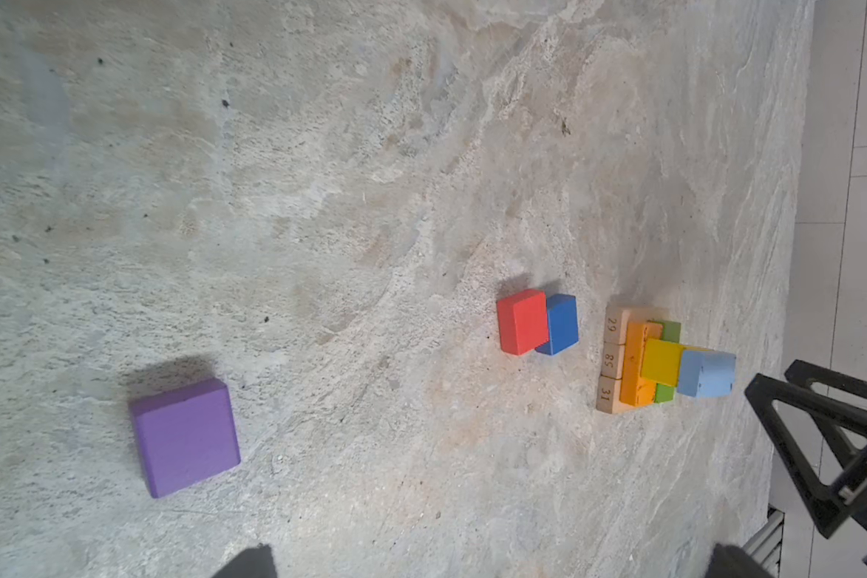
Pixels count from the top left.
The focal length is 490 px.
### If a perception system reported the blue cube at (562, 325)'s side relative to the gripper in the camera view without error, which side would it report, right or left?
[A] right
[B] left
A

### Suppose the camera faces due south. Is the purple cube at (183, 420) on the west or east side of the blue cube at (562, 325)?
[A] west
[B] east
B

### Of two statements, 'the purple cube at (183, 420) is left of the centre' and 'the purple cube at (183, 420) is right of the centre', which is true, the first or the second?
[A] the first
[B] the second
A

